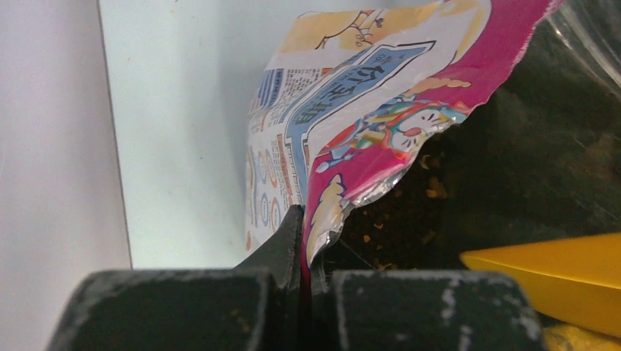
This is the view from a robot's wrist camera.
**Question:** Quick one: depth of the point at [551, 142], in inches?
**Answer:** Around 13.9 inches.

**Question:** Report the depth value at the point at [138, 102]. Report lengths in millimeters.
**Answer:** Around 481 millimeters.

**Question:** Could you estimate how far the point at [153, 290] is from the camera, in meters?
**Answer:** Around 0.033 meters.

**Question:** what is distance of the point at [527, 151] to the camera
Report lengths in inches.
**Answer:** Around 14.2 inches.

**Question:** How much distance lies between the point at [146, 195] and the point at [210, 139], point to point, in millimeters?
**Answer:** Around 138 millimeters.

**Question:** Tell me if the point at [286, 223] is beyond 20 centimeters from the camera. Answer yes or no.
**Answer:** No.

